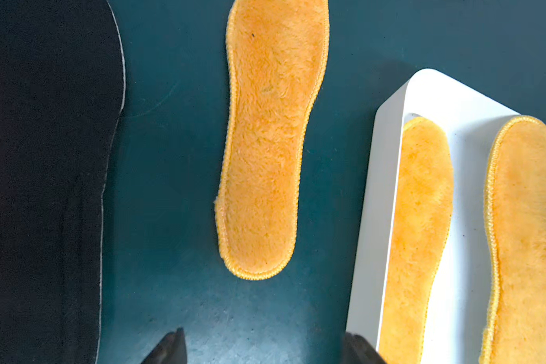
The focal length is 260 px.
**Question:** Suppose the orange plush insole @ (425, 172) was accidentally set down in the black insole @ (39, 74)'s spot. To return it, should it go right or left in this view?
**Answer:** Right

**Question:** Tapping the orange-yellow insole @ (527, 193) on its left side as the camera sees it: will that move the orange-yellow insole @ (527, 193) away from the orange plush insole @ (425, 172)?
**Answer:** Yes

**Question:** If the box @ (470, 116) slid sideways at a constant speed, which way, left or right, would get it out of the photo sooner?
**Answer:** Right

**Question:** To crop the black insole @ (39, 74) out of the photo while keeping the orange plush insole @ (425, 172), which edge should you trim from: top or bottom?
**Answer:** Top

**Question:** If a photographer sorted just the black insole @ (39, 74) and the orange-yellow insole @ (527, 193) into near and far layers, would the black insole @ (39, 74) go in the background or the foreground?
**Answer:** The foreground

